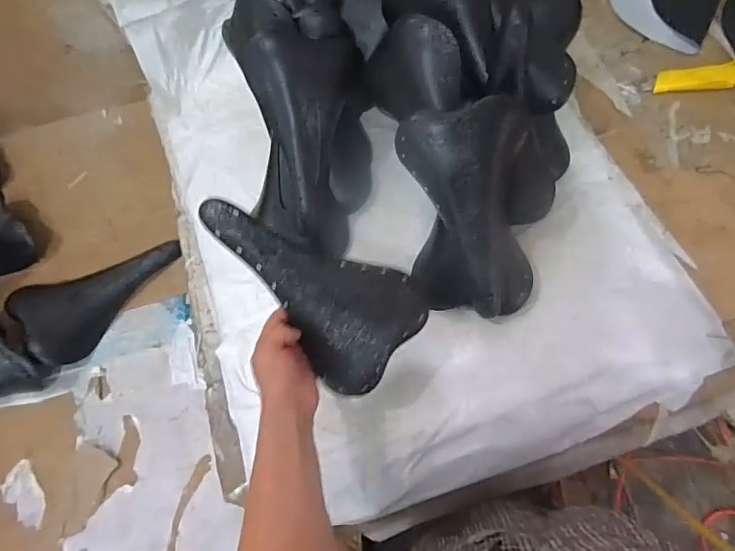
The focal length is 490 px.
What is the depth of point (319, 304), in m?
0.50
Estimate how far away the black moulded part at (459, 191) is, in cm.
60.6
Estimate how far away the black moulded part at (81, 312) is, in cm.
75.0
